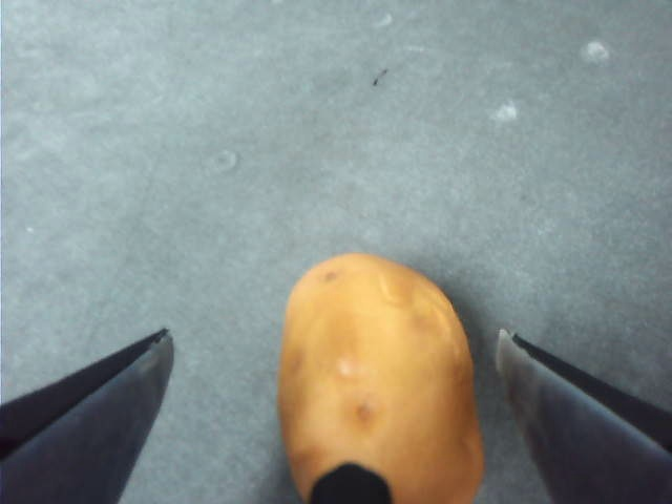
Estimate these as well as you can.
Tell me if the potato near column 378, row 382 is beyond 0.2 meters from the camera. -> nope
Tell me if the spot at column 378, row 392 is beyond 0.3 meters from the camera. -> nope
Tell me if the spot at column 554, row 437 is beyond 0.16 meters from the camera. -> nope
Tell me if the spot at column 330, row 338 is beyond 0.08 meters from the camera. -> yep
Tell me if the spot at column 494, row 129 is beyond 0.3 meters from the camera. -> nope
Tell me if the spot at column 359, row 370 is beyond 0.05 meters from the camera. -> yep
